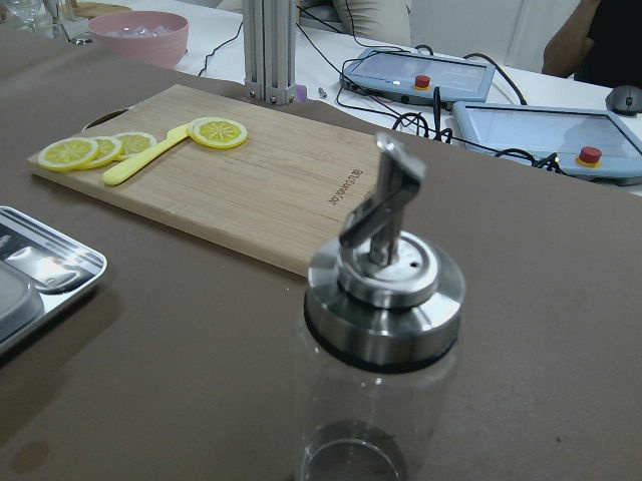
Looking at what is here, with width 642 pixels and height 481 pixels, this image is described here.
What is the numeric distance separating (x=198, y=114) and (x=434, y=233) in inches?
12.74

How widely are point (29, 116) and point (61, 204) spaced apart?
0.703 ft

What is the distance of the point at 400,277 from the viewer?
0.14 metres

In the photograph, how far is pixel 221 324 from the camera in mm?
340

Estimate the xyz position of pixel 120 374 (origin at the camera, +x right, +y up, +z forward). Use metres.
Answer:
(-0.132, -0.089, 0.303)

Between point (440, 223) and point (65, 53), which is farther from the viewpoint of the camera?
point (65, 53)

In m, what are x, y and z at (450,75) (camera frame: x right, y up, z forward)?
(0.269, 0.343, 0.972)

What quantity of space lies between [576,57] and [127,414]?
143.9 centimetres

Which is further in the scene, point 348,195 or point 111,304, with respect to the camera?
point 348,195

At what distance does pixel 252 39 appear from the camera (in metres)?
0.59

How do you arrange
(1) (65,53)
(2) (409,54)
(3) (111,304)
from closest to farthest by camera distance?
1. (3) (111,304)
2. (1) (65,53)
3. (2) (409,54)

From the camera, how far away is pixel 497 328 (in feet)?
1.15

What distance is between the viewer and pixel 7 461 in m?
0.26

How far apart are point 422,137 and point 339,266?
47.5 cm

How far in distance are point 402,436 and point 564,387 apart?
208mm

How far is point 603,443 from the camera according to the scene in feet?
0.93

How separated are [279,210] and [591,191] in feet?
1.13

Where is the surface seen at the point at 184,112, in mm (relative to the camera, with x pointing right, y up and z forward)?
(-169, 155, 569)

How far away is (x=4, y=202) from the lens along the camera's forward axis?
0.44m

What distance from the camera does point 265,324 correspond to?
1.121ft

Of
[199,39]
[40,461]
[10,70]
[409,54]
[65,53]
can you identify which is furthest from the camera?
[199,39]

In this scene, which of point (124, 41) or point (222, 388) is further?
point (124, 41)

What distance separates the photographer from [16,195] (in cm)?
44.7
